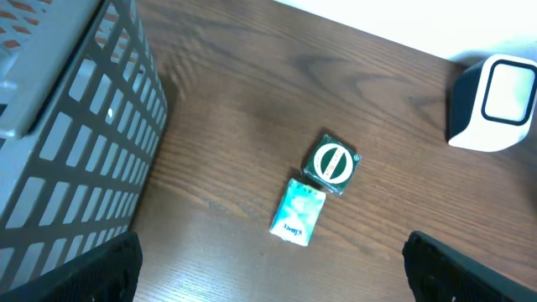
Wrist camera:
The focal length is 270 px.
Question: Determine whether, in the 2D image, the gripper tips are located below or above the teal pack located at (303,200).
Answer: In the 2D image, the gripper tips are below the teal pack located at (303,200).

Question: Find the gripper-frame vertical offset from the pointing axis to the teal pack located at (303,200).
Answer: It's 14.1 centimetres down.

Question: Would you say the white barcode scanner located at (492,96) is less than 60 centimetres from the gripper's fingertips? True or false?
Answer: True.

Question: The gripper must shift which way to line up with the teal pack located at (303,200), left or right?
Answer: Hmm, right.

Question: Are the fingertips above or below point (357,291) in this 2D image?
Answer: The fingertips appear above point (357,291) in the 2D image.

